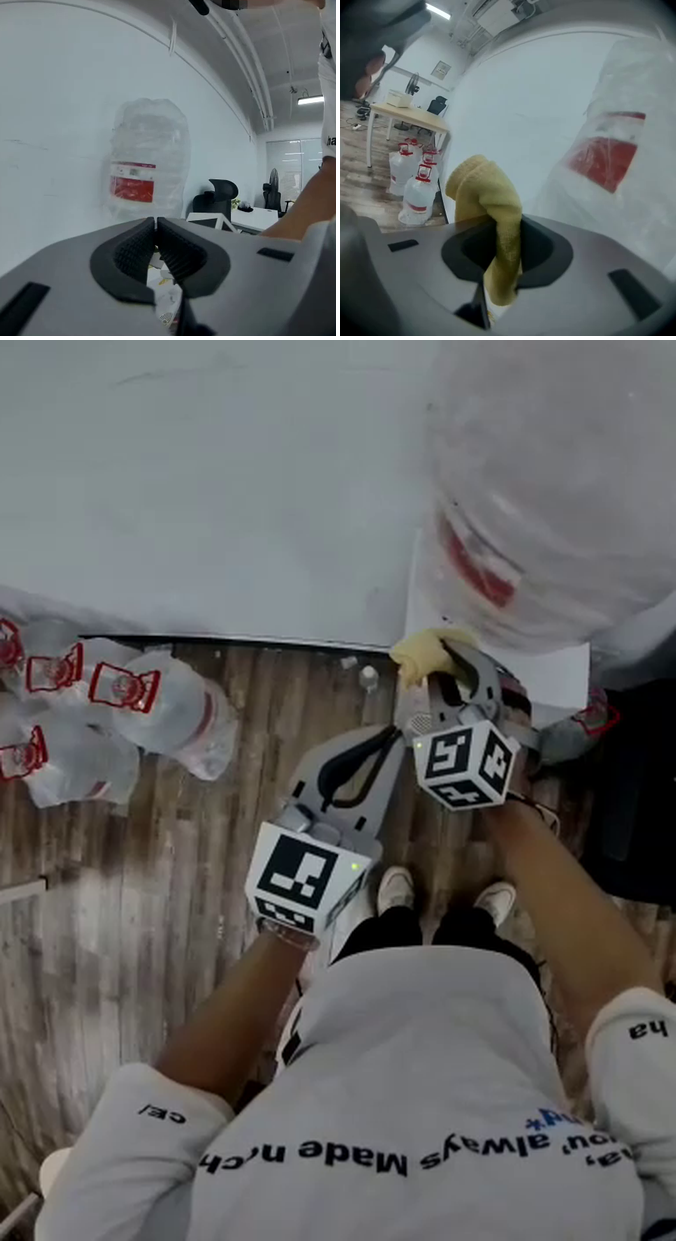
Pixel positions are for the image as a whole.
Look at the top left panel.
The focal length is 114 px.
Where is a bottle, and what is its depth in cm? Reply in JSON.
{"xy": [147, 169], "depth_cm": 26.8}
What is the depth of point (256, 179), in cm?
228.1
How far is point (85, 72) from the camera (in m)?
0.375
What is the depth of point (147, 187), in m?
0.265
